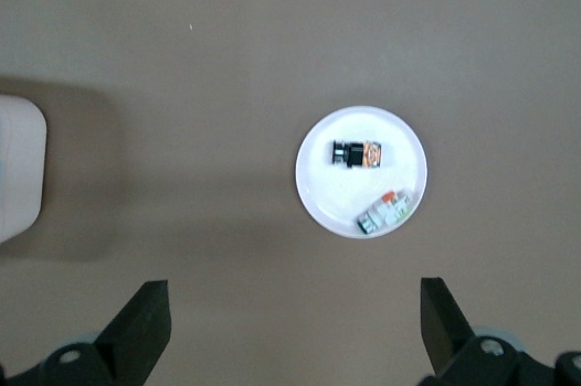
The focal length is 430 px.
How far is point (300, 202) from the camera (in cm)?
61.7
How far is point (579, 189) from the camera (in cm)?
61.6
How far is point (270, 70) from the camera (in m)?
0.609
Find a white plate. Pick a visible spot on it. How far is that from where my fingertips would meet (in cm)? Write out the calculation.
Where the fingertips would meet: pixel (294, 287), depth ~ 16.4 cm
White plate: pixel (336, 193), depth ~ 61.1 cm
Forward = object depth - fingertip depth = 61.1 - 16.4 = 44.7 cm
Right of the fingertips ~ 3.0 cm
Down from the fingertips ~ 2.8 cm
Straight-line distance = sqrt(forward**2 + right**2 + down**2) = sqrt(44.7**2 + 3.0**2 + 2.8**2) = 44.9 cm
